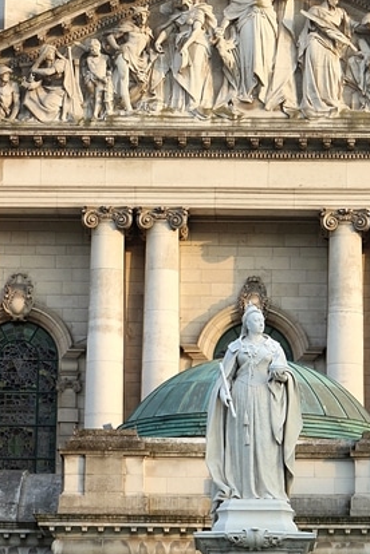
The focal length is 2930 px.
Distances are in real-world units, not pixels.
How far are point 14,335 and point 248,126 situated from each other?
21.8 ft

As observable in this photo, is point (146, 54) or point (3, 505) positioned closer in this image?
point (3, 505)

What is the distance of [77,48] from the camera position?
198 feet

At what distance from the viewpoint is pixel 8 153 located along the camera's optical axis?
2361 inches

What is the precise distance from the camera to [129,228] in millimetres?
59986

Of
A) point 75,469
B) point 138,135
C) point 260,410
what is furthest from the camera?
point 138,135

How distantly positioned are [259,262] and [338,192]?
2.46 meters

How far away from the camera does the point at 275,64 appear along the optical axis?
198ft

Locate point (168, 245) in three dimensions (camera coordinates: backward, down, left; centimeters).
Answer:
(-5979, -64, 34)

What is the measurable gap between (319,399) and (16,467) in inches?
423

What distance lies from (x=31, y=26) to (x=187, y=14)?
3.24 metres

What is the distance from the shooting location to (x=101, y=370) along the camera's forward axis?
195ft

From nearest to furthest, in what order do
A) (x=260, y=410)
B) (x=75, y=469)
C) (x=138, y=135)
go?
1. (x=260, y=410)
2. (x=75, y=469)
3. (x=138, y=135)

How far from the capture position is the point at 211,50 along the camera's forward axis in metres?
60.4

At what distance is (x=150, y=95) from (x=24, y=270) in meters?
4.58

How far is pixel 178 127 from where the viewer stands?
5970cm

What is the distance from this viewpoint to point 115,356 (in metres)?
59.5

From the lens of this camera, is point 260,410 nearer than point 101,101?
Yes

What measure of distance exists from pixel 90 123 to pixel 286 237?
4782 millimetres

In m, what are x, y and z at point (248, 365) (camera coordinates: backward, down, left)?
(-35.70, 1.09, -0.78)

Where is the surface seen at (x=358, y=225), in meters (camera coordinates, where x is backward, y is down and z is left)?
(-59.65, -1.05, -3.54)

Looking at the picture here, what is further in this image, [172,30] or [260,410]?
[172,30]

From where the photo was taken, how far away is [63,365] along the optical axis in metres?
60.9
